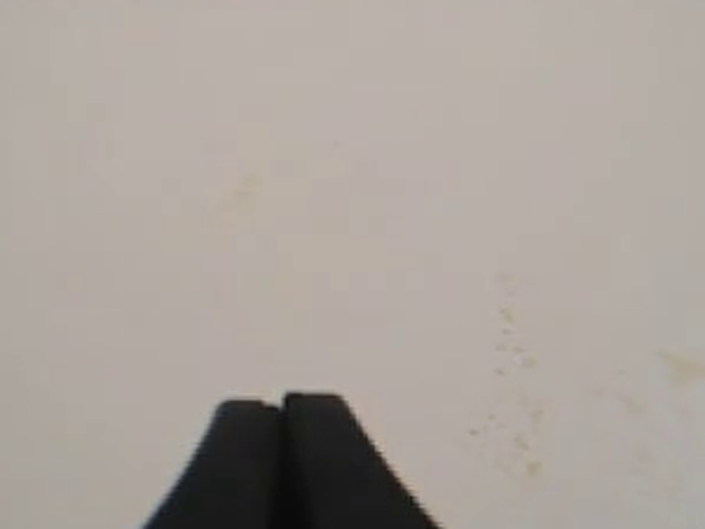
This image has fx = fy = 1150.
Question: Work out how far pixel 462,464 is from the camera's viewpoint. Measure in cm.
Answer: 36.2 centimetres

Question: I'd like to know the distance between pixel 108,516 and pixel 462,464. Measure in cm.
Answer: 10.9 centimetres

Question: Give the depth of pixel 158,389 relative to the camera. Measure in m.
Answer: 0.390 metres

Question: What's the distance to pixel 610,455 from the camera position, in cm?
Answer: 36.5 centimetres

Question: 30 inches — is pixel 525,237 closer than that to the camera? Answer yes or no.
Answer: yes

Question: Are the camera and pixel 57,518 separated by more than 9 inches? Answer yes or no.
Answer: yes

